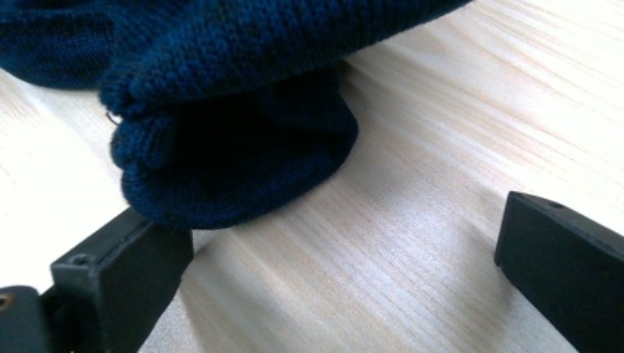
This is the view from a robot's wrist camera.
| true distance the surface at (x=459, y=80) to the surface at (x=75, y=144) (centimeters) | 15.3 |
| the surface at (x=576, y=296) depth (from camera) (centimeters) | 6.3 |
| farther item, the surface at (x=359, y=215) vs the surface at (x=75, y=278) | surface at (x=359, y=215) |
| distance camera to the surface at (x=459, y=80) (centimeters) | 13.1 |
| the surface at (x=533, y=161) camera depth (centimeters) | 11.4 |
